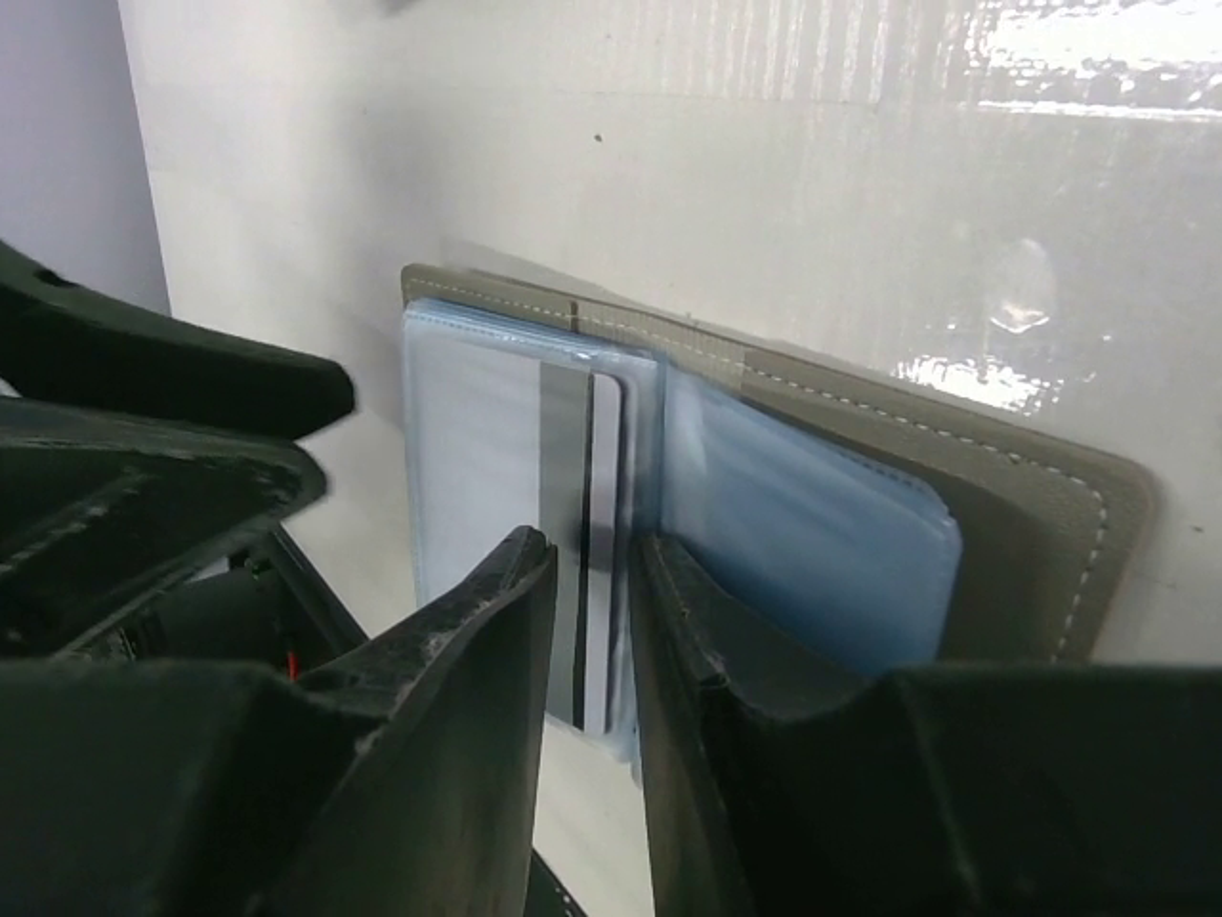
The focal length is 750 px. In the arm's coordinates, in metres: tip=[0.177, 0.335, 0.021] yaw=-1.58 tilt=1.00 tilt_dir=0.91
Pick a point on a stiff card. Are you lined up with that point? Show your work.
Stiff card: at (604, 459)
Spot straight below the gripper: (599, 544)
Offset right in the image ~ 0.002 m
Offset up in the image ~ 0.018 m
Image right, in the arm's axes = (cos(yaw), sin(yaw)) = (cos(-1.58), sin(-1.58)) = (-0.009, -1.000)
Image up, in the arm's axes = (-sin(yaw), cos(yaw)) = (1.000, -0.009)
Move = offset right * image right + offset up * image up = 0.002 * (-0.009, -1.000) + 0.018 * (1.000, -0.009) = (0.018, -0.002) m
New position = tip + move = (0.177, 0.335) + (0.018, -0.002) = (0.195, 0.333) m
Length of the move = sqrt(0.018**2 + (-0.002)**2) = 0.018 m
Lined up (within 0.02 m)? 0.018 < 0.02, so yes
